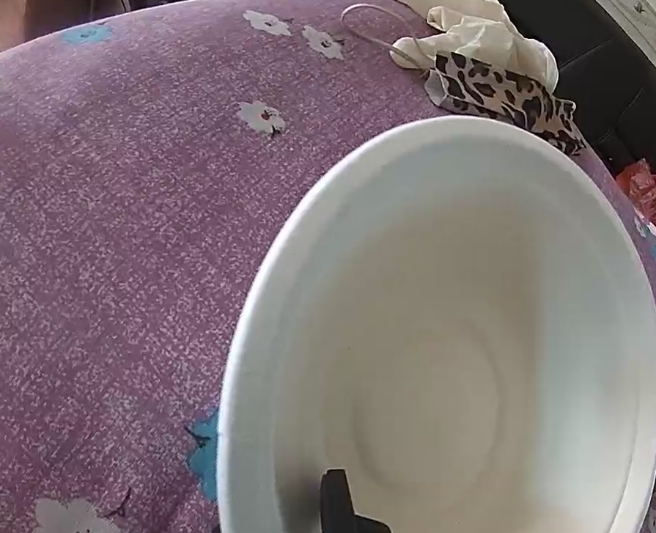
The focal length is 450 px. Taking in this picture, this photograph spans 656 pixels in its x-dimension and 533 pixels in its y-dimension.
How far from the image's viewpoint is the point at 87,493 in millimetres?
92

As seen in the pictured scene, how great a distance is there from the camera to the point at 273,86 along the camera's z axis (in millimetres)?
193

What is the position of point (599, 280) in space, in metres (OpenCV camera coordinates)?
(0.093, 0.000, 0.135)

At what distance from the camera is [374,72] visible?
0.243m

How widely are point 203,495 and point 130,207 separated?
0.090 m

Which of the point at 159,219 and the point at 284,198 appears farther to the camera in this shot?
the point at 284,198

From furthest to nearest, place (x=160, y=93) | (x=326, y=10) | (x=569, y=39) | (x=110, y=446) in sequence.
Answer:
(x=569, y=39) → (x=326, y=10) → (x=160, y=93) → (x=110, y=446)

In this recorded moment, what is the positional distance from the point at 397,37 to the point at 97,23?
18.6 cm

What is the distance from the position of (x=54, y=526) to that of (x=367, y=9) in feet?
1.083

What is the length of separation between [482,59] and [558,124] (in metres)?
0.097

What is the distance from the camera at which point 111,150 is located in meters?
0.138

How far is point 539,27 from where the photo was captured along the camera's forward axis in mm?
976

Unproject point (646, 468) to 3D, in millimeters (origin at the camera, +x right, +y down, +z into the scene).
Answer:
(113, 62, 116)

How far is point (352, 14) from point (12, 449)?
29.6cm

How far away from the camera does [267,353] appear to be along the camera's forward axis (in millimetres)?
78

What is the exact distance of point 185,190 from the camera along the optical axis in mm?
145

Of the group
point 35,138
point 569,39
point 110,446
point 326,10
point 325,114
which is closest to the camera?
point 110,446

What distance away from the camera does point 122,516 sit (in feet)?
0.308

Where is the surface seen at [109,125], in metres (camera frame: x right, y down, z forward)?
(-0.075, -0.054, 0.142)

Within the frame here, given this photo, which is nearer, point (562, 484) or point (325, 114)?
point (562, 484)

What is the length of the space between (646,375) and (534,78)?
274mm

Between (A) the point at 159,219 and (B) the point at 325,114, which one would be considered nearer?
(A) the point at 159,219

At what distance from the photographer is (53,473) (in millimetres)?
90
